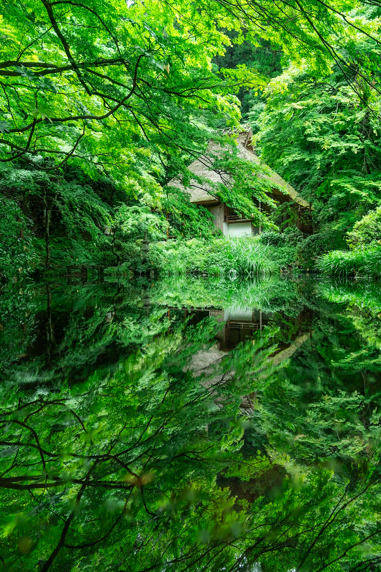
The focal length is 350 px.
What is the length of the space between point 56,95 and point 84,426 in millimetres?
5579

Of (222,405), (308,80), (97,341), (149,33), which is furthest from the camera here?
(308,80)

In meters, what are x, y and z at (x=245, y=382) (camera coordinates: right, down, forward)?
(0.26, 0.46, 1.67)

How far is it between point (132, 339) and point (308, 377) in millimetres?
1355

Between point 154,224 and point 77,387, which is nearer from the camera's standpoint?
point 77,387

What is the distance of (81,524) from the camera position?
74 centimetres

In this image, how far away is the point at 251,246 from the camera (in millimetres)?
11727

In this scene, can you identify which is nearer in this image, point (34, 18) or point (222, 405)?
point (222, 405)

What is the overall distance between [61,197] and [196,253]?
194 inches

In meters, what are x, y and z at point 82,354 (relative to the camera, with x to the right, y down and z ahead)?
(-0.67, 0.43, 2.16)

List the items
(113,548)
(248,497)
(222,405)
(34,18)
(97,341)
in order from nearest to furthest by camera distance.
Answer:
(113,548) → (248,497) → (222,405) → (97,341) → (34,18)

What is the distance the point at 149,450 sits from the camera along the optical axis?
1.04m

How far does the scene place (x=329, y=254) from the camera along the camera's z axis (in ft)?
35.8

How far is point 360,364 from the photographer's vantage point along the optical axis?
186 centimetres

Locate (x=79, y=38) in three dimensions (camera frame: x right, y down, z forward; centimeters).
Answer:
(-117, -260, 367)

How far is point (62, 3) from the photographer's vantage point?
3355 millimetres

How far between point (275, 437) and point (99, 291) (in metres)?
5.88

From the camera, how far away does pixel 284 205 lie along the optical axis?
42.1ft

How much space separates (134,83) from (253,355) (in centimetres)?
261

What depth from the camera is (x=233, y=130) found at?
10.5 meters

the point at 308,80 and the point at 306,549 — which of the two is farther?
the point at 308,80

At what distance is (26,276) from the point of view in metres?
8.70

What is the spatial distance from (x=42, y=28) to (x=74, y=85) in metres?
0.79
